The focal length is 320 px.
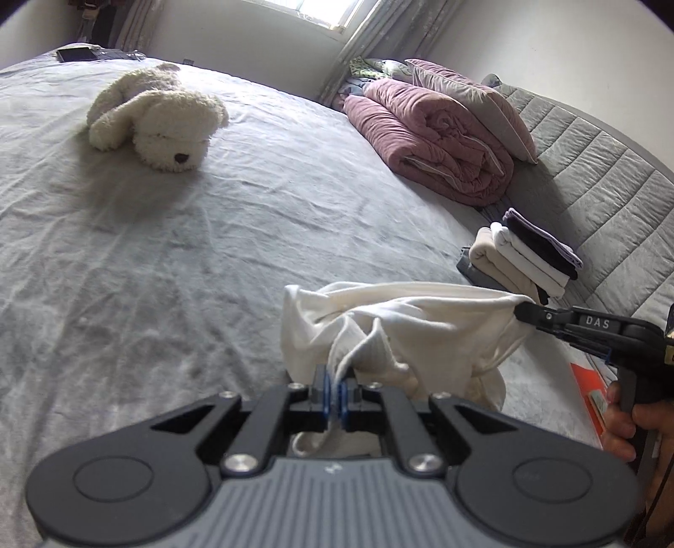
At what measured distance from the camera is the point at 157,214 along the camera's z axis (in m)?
0.301

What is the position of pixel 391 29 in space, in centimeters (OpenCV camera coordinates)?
(44.3, -198.3, 167.2)

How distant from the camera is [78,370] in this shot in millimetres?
160

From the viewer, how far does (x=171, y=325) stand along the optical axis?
0.738ft

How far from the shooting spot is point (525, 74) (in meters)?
1.087

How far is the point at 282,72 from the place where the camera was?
1.885 m

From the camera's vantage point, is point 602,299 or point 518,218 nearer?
point 518,218

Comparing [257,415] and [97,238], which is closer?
[257,415]

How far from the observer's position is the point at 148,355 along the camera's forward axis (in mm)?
199

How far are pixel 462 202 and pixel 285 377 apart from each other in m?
1.014

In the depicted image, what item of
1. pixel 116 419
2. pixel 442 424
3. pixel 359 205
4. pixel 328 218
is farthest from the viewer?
pixel 359 205

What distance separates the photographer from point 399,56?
73.84 inches

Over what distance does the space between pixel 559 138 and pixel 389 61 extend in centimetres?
118.3

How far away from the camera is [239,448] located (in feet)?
0.208

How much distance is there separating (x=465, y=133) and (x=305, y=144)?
0.571 meters

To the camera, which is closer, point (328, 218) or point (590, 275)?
point (328, 218)

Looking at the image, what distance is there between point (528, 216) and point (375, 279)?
2.856 ft

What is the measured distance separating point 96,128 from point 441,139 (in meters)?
0.943

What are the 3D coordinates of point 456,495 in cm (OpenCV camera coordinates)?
(2.4, 3.8, 4.8)

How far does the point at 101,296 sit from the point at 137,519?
23.0cm

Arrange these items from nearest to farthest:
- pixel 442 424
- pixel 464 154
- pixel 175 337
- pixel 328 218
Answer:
pixel 442 424 < pixel 175 337 < pixel 328 218 < pixel 464 154

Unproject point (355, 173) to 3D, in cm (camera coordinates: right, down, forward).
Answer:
(5.5, -29.4, 70.6)

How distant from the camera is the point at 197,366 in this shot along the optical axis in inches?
8.43
